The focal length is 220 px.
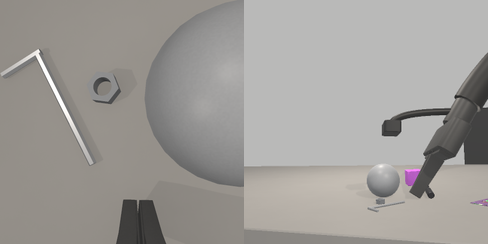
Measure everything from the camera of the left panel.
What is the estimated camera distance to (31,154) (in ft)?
0.434

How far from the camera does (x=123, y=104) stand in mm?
126

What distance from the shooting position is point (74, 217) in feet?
0.409

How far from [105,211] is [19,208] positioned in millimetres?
53

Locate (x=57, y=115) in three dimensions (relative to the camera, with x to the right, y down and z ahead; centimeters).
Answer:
(-3.9, -0.4, 13.2)

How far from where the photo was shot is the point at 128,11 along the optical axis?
13.0cm

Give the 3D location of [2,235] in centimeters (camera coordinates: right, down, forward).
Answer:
(-7.2, 6.9, 13.1)

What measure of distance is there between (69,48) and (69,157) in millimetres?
67

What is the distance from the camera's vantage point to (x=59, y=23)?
13.7cm

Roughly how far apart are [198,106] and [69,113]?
3.30 inches

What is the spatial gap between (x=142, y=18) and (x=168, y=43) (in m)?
0.063

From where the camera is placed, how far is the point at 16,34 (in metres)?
0.141

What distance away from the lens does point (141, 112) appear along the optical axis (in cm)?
12.4

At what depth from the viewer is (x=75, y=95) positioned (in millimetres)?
131

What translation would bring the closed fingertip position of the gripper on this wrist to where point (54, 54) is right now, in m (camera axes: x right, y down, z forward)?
(-0.050, -0.090, 0.024)

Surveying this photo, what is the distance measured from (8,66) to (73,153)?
72 mm

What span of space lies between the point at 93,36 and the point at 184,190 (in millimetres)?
103

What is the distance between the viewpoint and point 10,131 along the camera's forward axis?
5.35 inches

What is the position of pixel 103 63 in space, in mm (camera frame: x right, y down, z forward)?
(-11, -35, 130)
